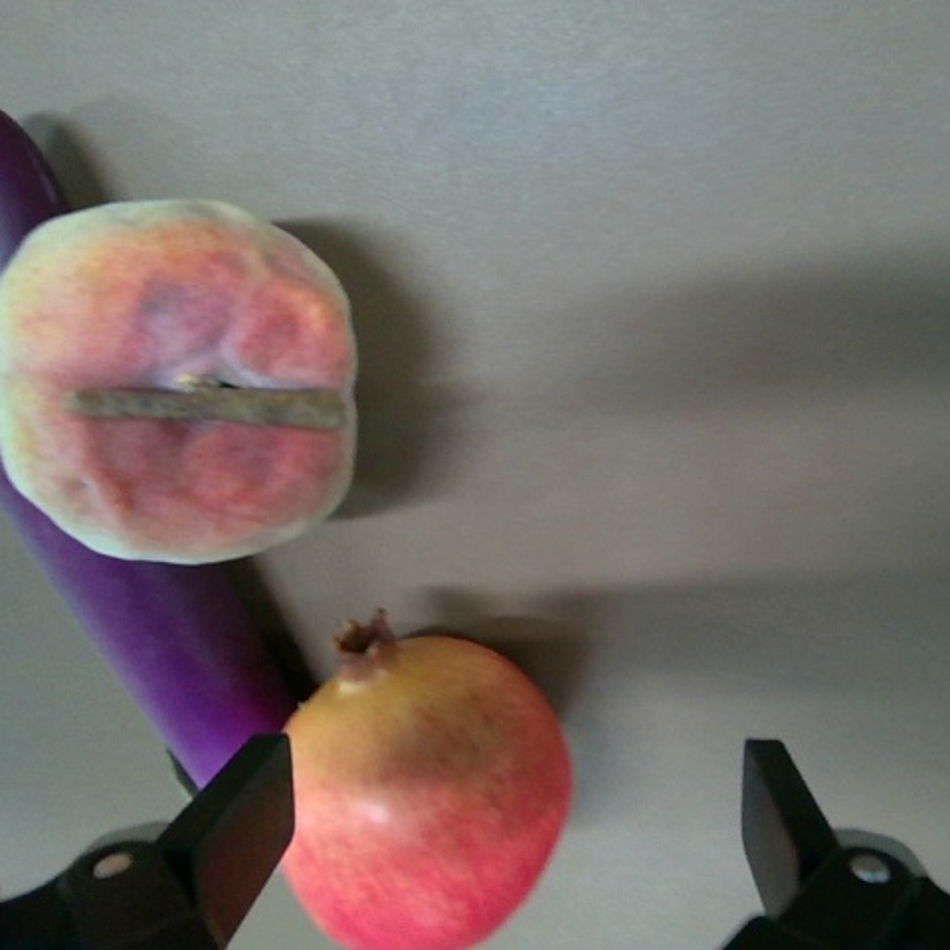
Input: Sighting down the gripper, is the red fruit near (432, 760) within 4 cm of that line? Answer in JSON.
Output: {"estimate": true}
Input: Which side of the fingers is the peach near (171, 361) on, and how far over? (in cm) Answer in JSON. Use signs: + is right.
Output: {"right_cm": -6}
